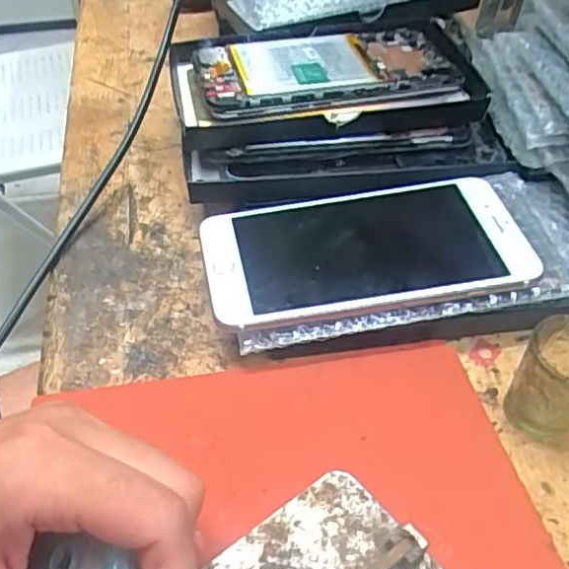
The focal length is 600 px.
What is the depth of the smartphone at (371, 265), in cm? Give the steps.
Opposite edges: (204, 278), (521, 230)
Actual span across the view ≈ 16.0 cm
Span in pixels = √((521 - 204)² + (278 - 230)²) = 321 px
Distance = focal length × actual span / span in pixels = 600 × 16.0 / 321 = 29.9 cm
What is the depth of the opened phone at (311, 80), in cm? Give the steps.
Opposite edges: (196, 85), (452, 65)
Actual span across the view ≈ 16.5 cm
Span in pixels = √((452 - 196)² + (85 - 65)²) = 257 px
Distance = focal length × actual span / span in pixels = 600 × 16.5 / 257 = 38.5 cm
